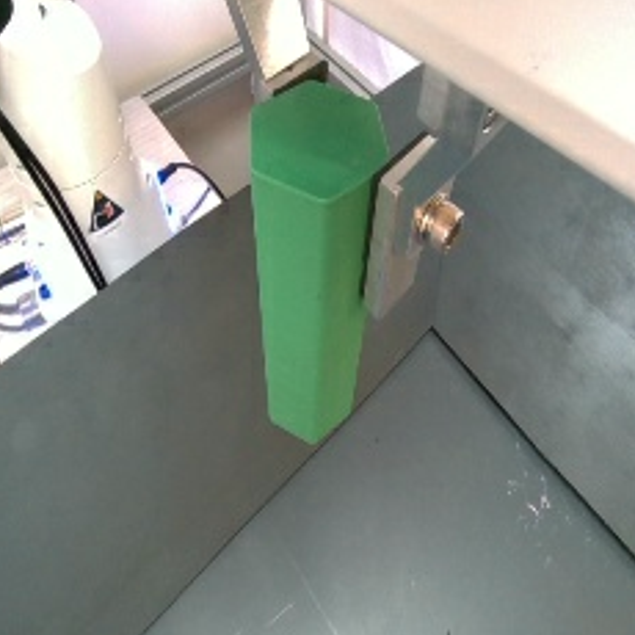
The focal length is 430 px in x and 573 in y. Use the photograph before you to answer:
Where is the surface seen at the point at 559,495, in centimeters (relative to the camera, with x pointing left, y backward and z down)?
(-24.7, -44.0, 13.6)

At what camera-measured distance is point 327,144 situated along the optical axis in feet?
0.389

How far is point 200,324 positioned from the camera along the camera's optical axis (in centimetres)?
36.7

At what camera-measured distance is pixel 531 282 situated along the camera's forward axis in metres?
0.458

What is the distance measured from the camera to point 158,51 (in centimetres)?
73.6

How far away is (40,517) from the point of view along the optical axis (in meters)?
0.314

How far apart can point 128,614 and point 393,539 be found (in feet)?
0.794

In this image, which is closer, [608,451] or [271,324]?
[271,324]

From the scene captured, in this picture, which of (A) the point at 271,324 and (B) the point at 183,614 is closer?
(A) the point at 271,324

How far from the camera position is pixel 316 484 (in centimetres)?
43.5

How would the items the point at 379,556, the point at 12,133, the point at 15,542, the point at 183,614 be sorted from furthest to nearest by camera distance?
1. the point at 379,556
2. the point at 183,614
3. the point at 12,133
4. the point at 15,542

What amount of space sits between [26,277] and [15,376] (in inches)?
8.99

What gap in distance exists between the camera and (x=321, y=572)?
39.8 cm

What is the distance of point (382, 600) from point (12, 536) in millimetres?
303

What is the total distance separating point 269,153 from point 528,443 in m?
0.443

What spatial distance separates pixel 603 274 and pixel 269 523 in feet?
1.221

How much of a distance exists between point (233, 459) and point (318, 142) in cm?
31.8

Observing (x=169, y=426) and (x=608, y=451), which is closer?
(x=169, y=426)

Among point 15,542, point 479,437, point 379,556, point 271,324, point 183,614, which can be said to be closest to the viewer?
point 271,324

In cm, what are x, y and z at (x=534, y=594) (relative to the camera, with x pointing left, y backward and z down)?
(-20.1, -39.8, 19.3)

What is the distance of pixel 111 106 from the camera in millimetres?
401

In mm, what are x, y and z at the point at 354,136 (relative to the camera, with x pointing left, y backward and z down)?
(-10, -121, -38)

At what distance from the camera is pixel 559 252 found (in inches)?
17.48
